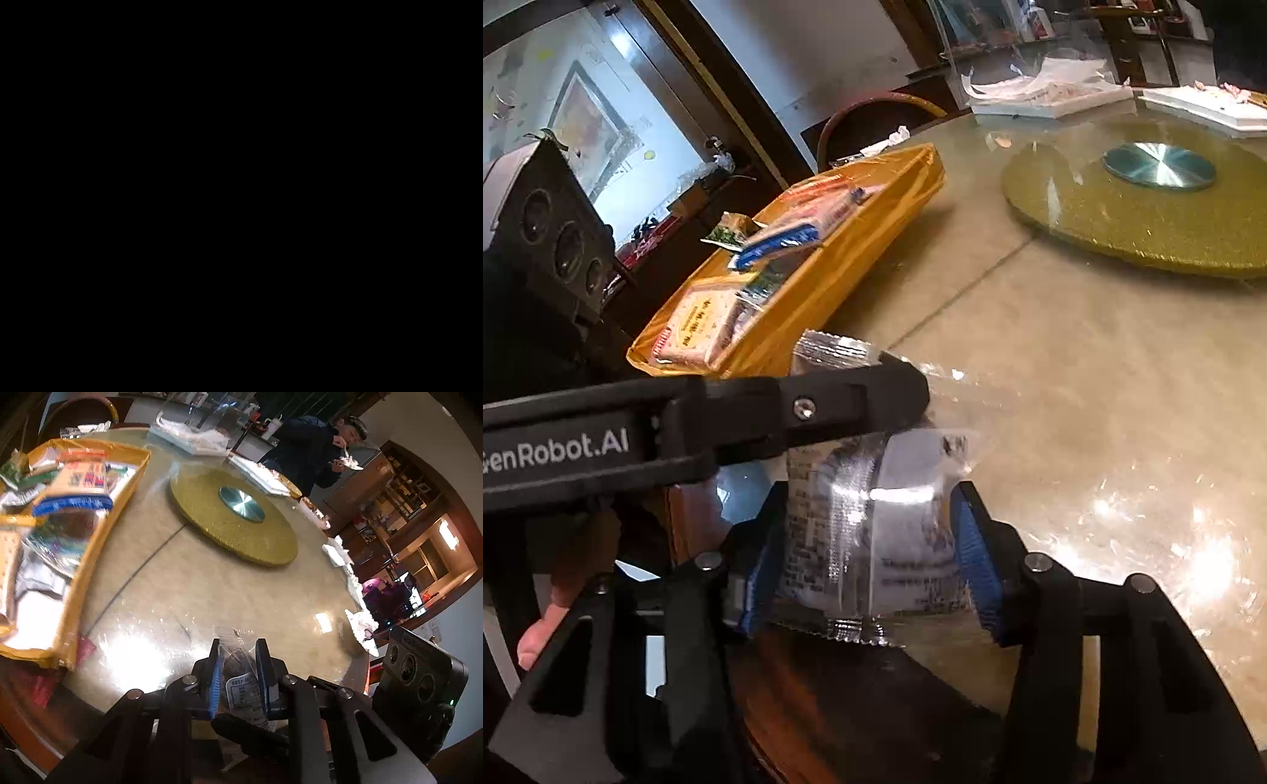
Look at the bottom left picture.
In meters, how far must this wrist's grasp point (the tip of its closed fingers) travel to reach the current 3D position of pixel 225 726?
0.058

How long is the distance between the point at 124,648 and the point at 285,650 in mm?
216

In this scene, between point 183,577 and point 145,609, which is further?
point 183,577

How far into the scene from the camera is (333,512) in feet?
5.082

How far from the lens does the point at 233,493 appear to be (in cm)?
38.0

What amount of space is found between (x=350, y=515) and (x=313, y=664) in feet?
6.553

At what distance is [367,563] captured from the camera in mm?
1312

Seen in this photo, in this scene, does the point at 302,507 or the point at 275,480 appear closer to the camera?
the point at 275,480

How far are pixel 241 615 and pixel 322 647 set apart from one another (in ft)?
0.607

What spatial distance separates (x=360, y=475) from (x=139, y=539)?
183.3cm

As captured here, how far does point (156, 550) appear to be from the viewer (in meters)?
0.223

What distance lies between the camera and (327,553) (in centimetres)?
57.6

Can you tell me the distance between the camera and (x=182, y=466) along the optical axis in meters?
0.367

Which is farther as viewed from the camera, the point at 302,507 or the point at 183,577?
the point at 302,507

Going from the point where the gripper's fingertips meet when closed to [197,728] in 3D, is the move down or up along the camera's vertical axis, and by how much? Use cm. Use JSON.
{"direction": "down", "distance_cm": 9.2}

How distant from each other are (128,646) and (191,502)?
0.802ft

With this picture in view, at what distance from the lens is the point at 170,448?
38.9cm

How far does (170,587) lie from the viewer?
0.211 meters

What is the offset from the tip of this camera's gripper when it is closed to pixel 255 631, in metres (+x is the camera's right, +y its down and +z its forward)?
(0.021, 0.013, 0.121)

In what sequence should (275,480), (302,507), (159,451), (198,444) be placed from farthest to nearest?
(302,507) > (275,480) > (198,444) > (159,451)

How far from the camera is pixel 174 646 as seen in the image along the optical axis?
0.591ft

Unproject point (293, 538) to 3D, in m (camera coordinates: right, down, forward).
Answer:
(0.138, -0.148, 0.450)

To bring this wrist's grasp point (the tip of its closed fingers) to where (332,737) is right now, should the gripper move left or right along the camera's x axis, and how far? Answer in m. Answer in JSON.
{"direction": "right", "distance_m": 0.038}

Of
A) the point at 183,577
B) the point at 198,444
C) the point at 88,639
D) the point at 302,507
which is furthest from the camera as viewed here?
the point at 302,507

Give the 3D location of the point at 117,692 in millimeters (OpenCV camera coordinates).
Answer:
(-109, 86, 124)

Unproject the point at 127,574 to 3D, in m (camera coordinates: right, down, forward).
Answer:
(-0.128, -0.026, 0.185)
